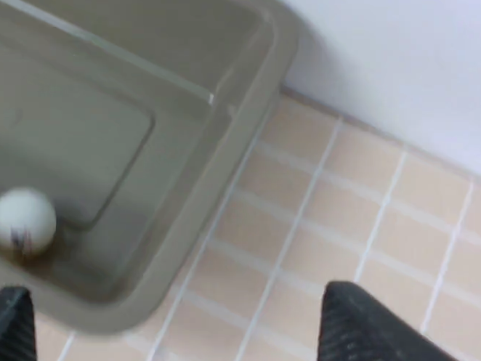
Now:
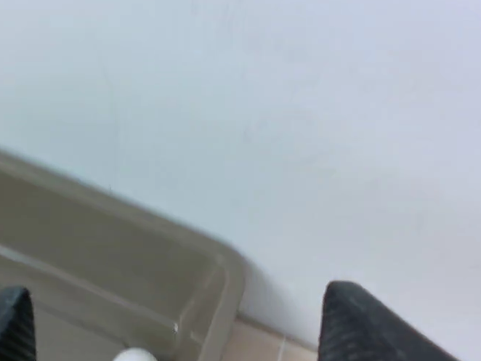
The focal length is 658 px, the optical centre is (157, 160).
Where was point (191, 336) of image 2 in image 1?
[228, 110]
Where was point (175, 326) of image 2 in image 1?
[210, 97]
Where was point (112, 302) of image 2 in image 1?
[138, 67]
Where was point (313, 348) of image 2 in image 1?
[373, 132]
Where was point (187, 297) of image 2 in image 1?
[224, 63]
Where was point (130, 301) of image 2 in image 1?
[158, 66]
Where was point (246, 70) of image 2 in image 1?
out of view
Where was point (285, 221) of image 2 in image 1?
out of view
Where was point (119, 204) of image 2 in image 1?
out of view
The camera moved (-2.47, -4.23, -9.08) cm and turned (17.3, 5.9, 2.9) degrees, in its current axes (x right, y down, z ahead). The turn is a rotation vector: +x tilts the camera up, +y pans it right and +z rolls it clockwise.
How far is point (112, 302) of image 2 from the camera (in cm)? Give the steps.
Same point in image 1: (138, 67)
Lens distortion: small
Corrected for the turn = (138, 67) rotated by (-17.3, -5.9, -2.9) degrees = (69, 270)
Parallax in x = 69 - 112 = -43 px
Pixels from centre = 69 - 157 = -88 px
Depth = (focal length · move right - pixels from centre · move ahead) / parallax = (658 · (-2.47) - (-88) · (-9.08)) / (-43) = (-1625.26 - 799.04) / (-43) = -2424.3 / (-43) = 56.4 cm
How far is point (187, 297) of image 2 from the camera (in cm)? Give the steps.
Same point in image 1: (224, 63)
Lens distortion: small
Corrected for the turn = (224, 63) rotated by (-17.3, -5.9, -2.9) degrees = (156, 262)
Parallax in y = 262 - 297 = -35 px
Pixels from centre = 262 - 160 = 102 px
Depth = (focal length · move down - pixels from centre · move ahead) / parallax = (658 · (-4.23) - 102 · (-9.08)) / (-35) = (-2783.34 - (-926.16)) / (-35) = -1857.18 / (-35) = 53.1 cm
